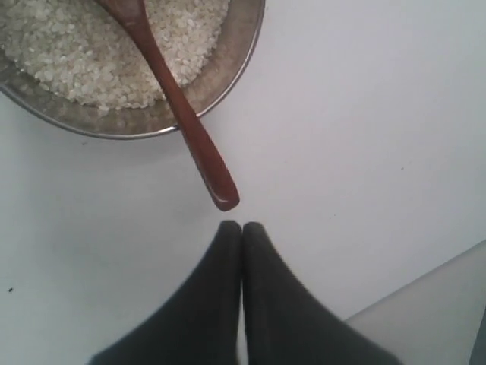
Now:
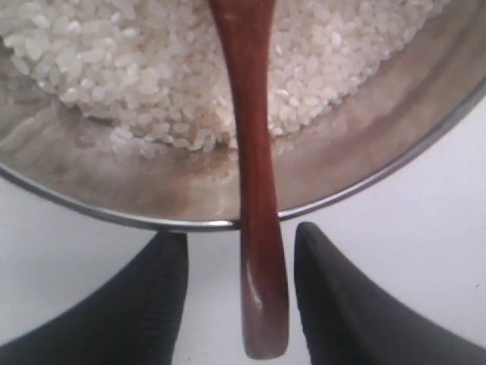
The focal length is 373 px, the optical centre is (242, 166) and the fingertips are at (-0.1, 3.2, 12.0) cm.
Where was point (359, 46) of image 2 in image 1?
[205, 22]
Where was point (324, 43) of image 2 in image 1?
[185, 26]
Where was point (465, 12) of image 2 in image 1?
out of view
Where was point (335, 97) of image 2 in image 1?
[206, 52]
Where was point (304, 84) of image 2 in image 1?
[187, 51]
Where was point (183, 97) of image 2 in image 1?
[126, 78]
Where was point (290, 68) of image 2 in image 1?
[175, 45]
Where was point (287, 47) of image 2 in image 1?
[169, 35]
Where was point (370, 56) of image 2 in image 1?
[212, 24]
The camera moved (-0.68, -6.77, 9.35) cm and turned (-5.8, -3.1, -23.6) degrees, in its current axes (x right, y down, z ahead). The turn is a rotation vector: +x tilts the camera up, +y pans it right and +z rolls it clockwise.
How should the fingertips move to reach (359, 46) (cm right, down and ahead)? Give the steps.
In image 1: (205, 22)
Lens distortion: small
Corrected for the turn = (205, 22) rotated by (5.8, 3.1, 23.6) degrees = (295, -21)
Parallax in y = -21 - 46 = -67 px
Pixels from centre = -21 - 166 = -187 px
Depth = (focal length * move down - pixels from centre * move ahead) / parallax = (373 * (-6.77) - (-187) * 9.35) / (-67) = (-2525.21 - (-1748.45)) / (-67) = -776.76 / (-67) = 11.6 cm
Right of the camera = (x - centre x) * depth / focal length = (359 - 242) * 11.6 / 373 = 3.6 cm
Down from the camera = (y - centre y) * depth / focal length = (46 - 166) * 11.6 / 373 = -3.7 cm
From the fingertips = (right, down, depth) - fingertips = (3.6, -3.7, 11.6) - (-0.1, 3.2, 12.0) = (3.7, -6.9, -0.4) cm
Between the fingers? no
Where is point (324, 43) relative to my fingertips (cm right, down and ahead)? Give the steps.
In image 1: (185, 26)
Lens distortion: small
Corrected for the turn = (185, 26) rotated by (5.8, 3.1, 23.6) degrees = (274, -25)
Parallax in y = -25 - 43 = -68 px
Pixels from centre = -25 - 166 = -191 px
Depth = (focal length * move down - pixels from centre * move ahead) / parallax = (373 * (-6.77) - (-191) * 9.35) / (-68) = (-2525.21 - (-1785.85)) / (-68) = -739.36 / (-68) = 10.9 cm
Right of the camera = (x - centre x) * depth / focal length = (324 - 242) * 10.9 / 373 = 2.4 cm
Down from the camera = (y - centre y) * depth / focal length = (43 - 166) * 10.9 / 373 = -3.6 cm
From the fingertips = (right, down, depth) - fingertips = (2.4, -3.6, 10.9) - (-0.1, 3.2, 12.0) = (2.5, -6.8, -1.1) cm
Between the fingers? no
